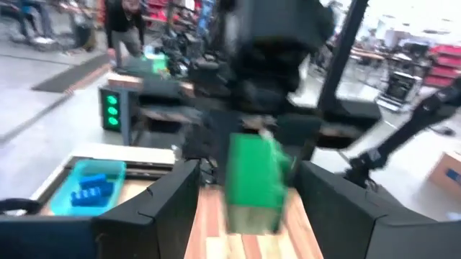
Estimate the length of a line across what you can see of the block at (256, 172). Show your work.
Actual span: about 4.3 cm
Edges: (250, 234), (261, 135)
Span in pixels = sqrt((261 - 250)^2 + (234 - 135)^2) = 100 px
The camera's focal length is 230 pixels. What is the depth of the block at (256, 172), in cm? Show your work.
Depth = focal length * actual span / span in pixels = 230 * 4.3 / 100 = 9.9 cm
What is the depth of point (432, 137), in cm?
383.0
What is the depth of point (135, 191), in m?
0.673
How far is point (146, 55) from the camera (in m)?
2.017
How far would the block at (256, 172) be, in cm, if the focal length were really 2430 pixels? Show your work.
Depth = focal length * actual span / span in pixels = 2430 * 4.3 / 100 = 104.5 cm
